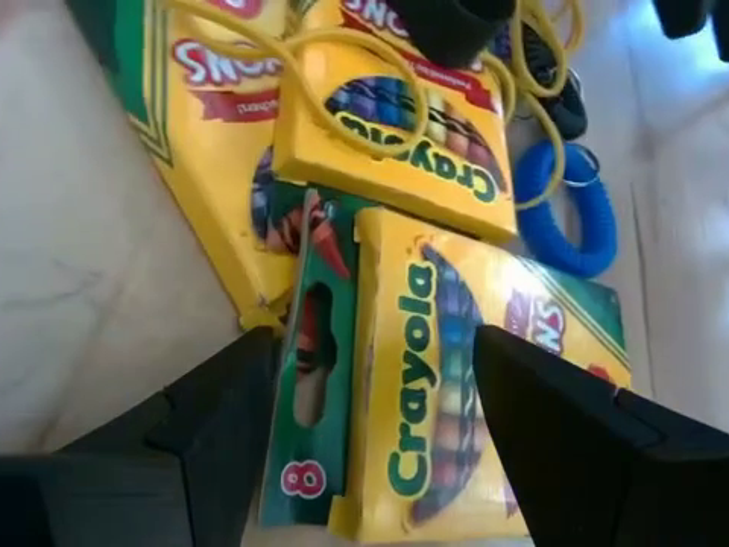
The point at (577, 474) is how far from the camera? Reply in plain English.
It's 2.9 in away.

Depth reading at the point at (586, 243)? Reply in plain English.
Around 7.4 in.

From the camera, how far is the point at (104, 119)? Reply in plain English.
Its depth is about 4.3 in.

Please compare the point at (105, 177) and the point at (632, 485) and say which is nearer to the camera. Reply in plain English.
The point at (632, 485), by the look of it.

What's the depth of the point at (299, 249) in this frame? Reply in plain English.
The depth is 4.4 in.

How far away from the viewer does the point at (11, 315) sit? Reply in plain English.
The camera is 3.5 in from the point at (11, 315).

